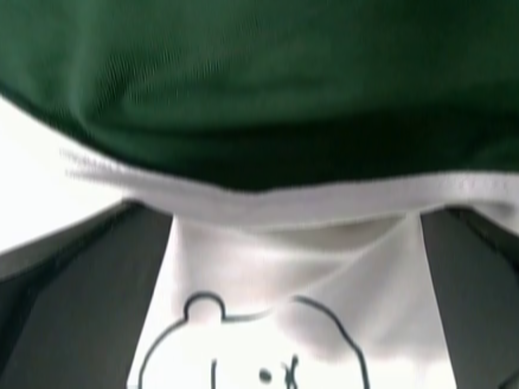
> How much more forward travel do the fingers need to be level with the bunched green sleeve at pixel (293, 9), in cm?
3.6 cm
